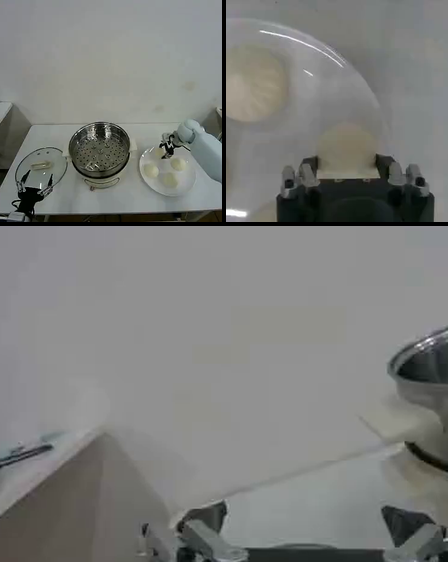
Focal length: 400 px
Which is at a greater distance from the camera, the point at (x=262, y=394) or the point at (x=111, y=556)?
The point at (x=111, y=556).
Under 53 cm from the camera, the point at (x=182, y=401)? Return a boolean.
False
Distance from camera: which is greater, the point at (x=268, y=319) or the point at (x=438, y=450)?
The point at (x=268, y=319).
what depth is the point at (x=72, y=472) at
About 82.8 cm.
